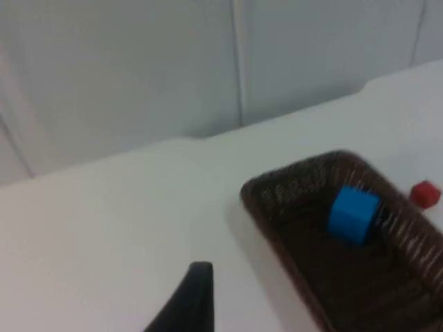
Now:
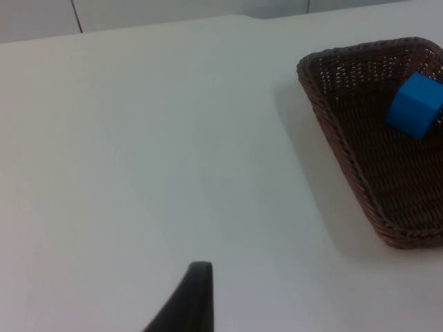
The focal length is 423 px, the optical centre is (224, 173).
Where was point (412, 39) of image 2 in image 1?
[335, 153]
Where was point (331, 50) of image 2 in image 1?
[268, 173]
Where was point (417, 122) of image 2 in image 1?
[353, 231]
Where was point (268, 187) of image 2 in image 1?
[232, 316]
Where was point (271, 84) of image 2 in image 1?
[221, 204]
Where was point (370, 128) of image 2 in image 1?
[315, 239]
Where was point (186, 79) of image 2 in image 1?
[141, 211]
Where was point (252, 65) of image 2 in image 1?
[201, 186]
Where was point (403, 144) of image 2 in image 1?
[347, 252]
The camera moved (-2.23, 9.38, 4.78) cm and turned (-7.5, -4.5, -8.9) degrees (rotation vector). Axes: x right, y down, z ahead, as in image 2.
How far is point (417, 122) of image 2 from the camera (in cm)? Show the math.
Match in image 1: (353, 231)
Lens distortion: small
With the camera's turn undone = (353, 231) rotated by (7.5, 4.5, 8.9) degrees = (382, 198)
Disparity in y = 198 - 122 = 76 px
Pixels from centre = 198 - 173 = 25 px
Depth = (focal length · move down - pixels from centre · move ahead) / disparity = (423 · 9.38 - 25 · 4.78) / 76 = (3967.74 - 119.5) / 76 = 3848.24 / 76 = 50.6 cm
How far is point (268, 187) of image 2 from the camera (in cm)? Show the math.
Match in image 1: (232, 316)
Lens distortion: small
With the camera's turn undone = (232, 316) rotated by (7.5, 4.5, 8.9) degrees = (247, 259)
Disparity in y = 259 - 187 = 72 px
Pixels from centre = 259 - 173 = 86 px
Depth = (focal length · move down - pixels from centre · move ahead) / disparity = (423 · 9.38 - 86 · 4.78) / 72 = (3967.74 - 411.08) / 72 = 3556.66 / 72 = 49.4 cm
